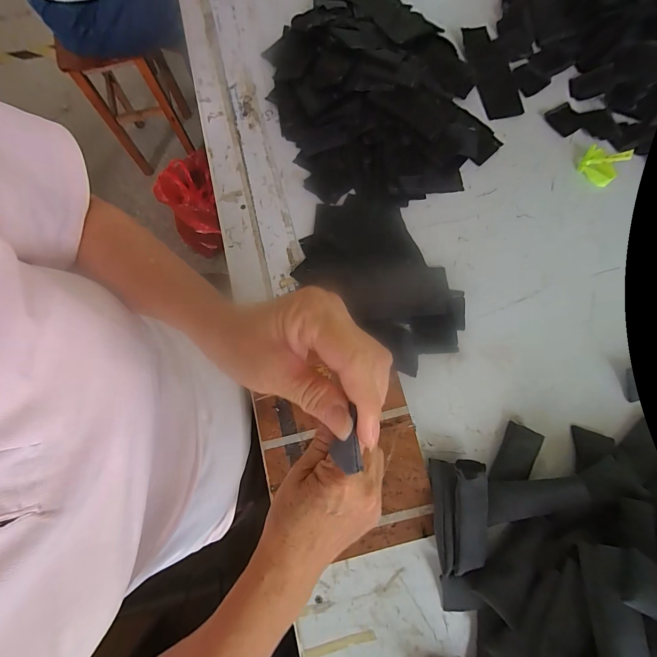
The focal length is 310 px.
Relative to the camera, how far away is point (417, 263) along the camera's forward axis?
0.423 metres

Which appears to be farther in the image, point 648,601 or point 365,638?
point 365,638

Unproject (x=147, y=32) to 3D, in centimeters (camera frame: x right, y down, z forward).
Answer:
(-50.2, -82.0, 84.6)

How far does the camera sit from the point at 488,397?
38.5 cm

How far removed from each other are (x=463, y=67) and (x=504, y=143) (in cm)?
15.1

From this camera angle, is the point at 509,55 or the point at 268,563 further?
the point at 509,55

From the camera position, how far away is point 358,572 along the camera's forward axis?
0.341 meters

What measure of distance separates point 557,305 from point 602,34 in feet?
1.463

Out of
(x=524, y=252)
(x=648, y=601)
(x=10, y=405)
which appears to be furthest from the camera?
(x=524, y=252)

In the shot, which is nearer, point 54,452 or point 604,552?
point 54,452

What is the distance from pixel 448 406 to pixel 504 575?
0.557ft

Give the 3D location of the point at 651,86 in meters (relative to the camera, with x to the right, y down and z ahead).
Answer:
(0.476, -0.357, 0.453)

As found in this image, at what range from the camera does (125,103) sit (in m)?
1.319

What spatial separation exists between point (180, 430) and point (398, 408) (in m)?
0.236

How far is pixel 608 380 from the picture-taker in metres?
0.386

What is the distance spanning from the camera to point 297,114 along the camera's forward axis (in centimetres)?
46.0

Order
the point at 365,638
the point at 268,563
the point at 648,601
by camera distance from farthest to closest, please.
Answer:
the point at 365,638 → the point at 648,601 → the point at 268,563

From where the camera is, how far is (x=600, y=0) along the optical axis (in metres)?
0.472

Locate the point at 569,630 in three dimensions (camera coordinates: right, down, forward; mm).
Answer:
(210, 263, 271)

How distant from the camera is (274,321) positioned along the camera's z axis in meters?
0.152

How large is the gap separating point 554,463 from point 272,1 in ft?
2.762

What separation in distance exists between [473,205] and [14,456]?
0.526 metres

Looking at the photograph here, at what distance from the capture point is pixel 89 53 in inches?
34.40
